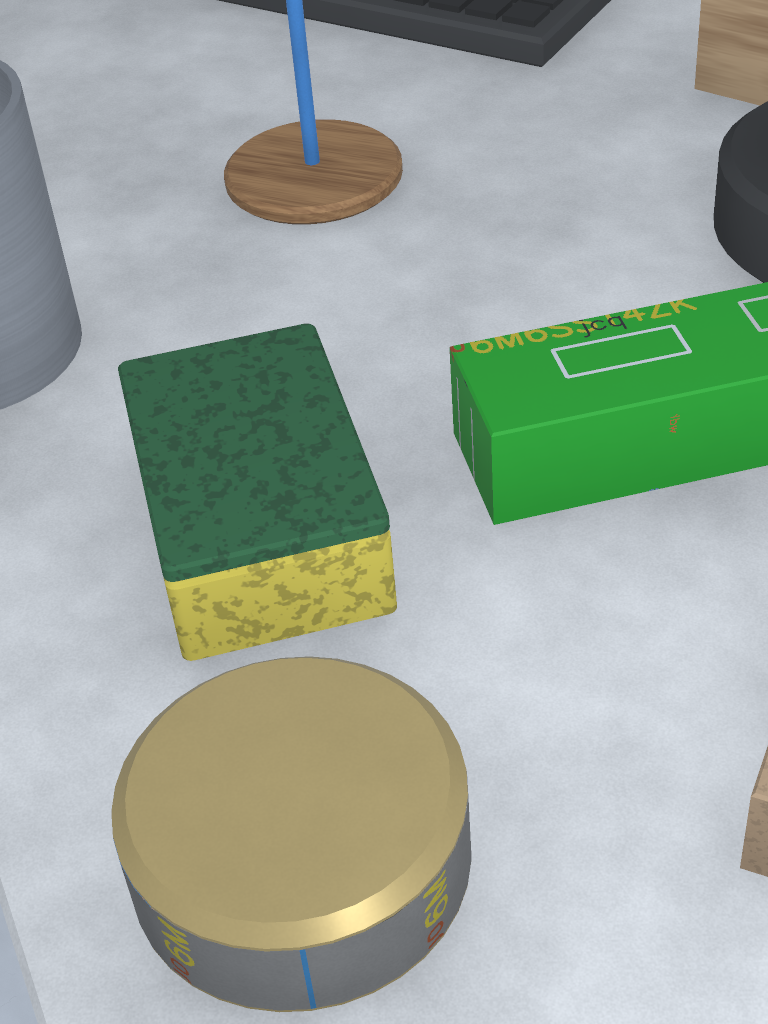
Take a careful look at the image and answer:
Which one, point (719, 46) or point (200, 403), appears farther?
point (719, 46)

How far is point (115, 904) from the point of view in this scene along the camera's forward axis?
0.383 m

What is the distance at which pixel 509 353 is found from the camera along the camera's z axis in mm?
476

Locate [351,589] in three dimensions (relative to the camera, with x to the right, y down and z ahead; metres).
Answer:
(-0.009, 0.022, 0.436)

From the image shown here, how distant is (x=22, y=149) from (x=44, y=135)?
0.187 meters

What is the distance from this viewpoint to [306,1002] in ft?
1.151

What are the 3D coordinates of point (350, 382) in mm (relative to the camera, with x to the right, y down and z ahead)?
(-12, -45, 531)

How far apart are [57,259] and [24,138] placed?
48 millimetres

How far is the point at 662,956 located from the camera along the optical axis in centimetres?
36.2

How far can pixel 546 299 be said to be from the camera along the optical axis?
55.9 cm

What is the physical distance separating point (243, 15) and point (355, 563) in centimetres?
41.4

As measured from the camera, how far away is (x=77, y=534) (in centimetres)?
48.4

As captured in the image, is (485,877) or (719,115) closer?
(485,877)

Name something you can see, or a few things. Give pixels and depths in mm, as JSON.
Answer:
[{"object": "can", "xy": [294, 832], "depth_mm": 353}]

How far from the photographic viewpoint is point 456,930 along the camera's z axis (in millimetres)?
371

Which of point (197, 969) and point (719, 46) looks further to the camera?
point (719, 46)

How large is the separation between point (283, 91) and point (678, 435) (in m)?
0.308

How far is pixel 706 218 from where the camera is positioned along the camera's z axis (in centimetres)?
59.0
